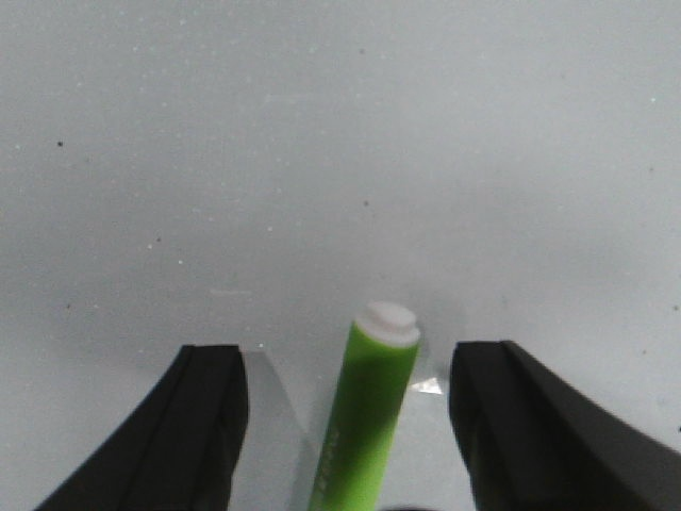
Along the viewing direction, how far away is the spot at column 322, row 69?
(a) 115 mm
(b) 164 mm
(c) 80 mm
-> a
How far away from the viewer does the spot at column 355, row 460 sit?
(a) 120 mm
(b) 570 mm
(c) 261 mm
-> a
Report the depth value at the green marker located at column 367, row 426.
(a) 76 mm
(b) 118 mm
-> b
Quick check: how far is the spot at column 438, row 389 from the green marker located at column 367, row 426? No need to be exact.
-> 23 mm
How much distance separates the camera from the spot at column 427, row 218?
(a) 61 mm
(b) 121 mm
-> b
